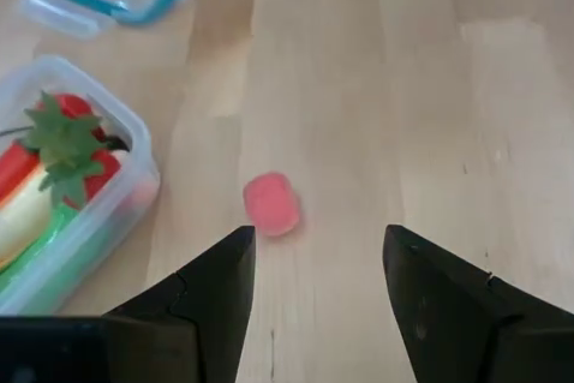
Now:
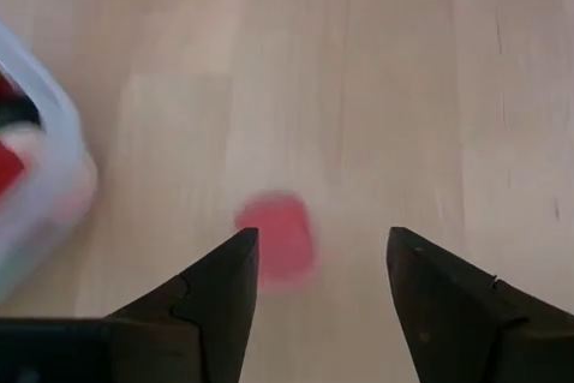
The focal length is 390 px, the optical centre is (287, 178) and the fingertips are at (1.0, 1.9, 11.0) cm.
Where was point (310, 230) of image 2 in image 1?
[293, 196]
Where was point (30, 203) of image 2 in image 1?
[120, 194]
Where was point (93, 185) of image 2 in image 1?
[157, 183]
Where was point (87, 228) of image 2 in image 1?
[154, 214]
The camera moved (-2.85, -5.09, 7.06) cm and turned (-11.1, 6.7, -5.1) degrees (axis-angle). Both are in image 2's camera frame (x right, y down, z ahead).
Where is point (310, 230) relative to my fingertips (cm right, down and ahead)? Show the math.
Match in image 1: (293, 196)
Lens distortion: small
Without the rotation = (293, 196) rotated by (11.1, -6.7, 5.1) degrees = (249, 118)
Parallax in y = 118 - 230 = -112 px
Pixels from centre = 118 - 178 = -60 px
Depth = (focal length × move down - pixels from centre × move ahead) / parallax = (390 × (-5.09) - (-60) × 7.06) / (-112) = (-1985.1 - (-423.6)) / (-112) = -1561.5 / (-112) = 13.9 cm
Right of the camera = (x - centre x) × depth / focal length = (310 - 287) × 13.9 / 390 = 0.8 cm
Down from the camera = (y - centre y) × depth / focal length = (230 - 178) × 13.9 / 390 = 1.9 cm
From the fingertips = (right, down, depth) - fingertips = (0.8, 1.9, 13.9) - (1.0, 1.9, 11.0) = (-0.2, 0.0, 2.9) cm
Would the fingertips close on that exact spot? no
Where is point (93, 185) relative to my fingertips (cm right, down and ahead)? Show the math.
Match in image 1: (157, 183)
Lens distortion: small
Without the rotation = (157, 183) rotated by (11.1, -6.7, 5.1) degrees = (104, 90)
Parallax in y = 90 - 185 = -95 px
Pixels from centre = 90 - 178 = -88 px
Depth = (focal length × move down - pixels from centre × move ahead) / parallax = (390 × (-5.09) - (-88) × 7.06) / (-95) = (-1985.1 - (-621.28)) / (-95) = -1363.82 / (-95) = 14.4 cm
Right of the camera = (x - centre x) × depth / focal length = (93 - 287) × 14.4 / 390 = -7.2 cm
Down from the camera = (y - centre y) × depth / focal length = (185 - 178) × 14.4 / 390 = 0.3 cm
From the fingertips = (right, down, depth) - fingertips = (-7.2, 0.3, 14.4) - (1.0, 1.9, 11.0) = (-8.2, -1.6, 3.4) cm
Would the fingertips close on that exact spot? no
